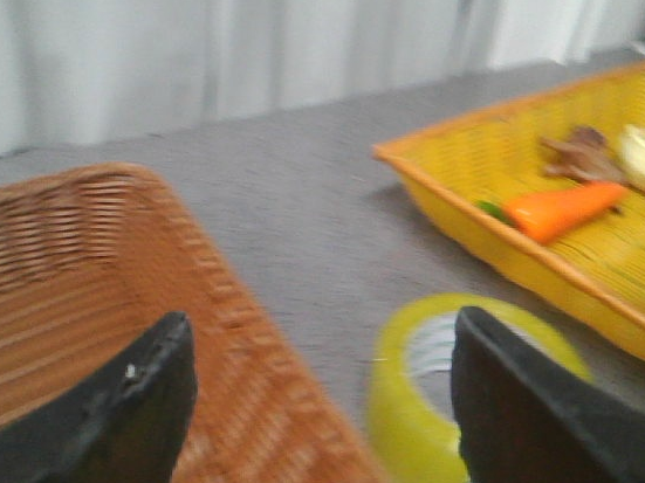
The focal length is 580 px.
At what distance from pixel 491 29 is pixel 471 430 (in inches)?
29.90

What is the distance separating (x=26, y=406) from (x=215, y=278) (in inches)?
4.51

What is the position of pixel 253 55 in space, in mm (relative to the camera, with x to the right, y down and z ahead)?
(-70, -190, 581)

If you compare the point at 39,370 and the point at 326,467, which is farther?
the point at 39,370

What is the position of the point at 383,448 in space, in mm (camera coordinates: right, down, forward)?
(31, 105, 301)

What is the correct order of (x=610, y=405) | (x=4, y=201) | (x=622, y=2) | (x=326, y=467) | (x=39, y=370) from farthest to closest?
(x=622, y=2) > (x=4, y=201) > (x=39, y=370) > (x=326, y=467) > (x=610, y=405)

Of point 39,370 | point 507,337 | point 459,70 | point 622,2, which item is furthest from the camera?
point 622,2

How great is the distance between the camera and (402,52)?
2.314 ft

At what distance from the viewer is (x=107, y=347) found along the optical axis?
1.105ft

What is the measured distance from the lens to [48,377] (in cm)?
31.9

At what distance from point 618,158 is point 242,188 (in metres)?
0.361

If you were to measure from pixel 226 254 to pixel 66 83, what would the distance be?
0.239 meters

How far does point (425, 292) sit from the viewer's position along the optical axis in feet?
1.364

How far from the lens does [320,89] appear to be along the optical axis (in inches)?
26.32

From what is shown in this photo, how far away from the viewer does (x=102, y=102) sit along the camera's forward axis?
52.7 cm

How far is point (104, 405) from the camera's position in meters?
0.076

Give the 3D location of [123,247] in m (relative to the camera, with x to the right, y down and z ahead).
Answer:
(-0.134, 0.004, 0.390)

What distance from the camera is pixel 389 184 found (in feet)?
1.744

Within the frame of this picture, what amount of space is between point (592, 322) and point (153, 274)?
0.271 meters

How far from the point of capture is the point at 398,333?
32.1cm

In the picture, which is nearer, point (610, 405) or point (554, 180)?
point (610, 405)

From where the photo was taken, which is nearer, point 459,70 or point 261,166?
point 261,166

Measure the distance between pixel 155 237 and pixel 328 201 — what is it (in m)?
0.180
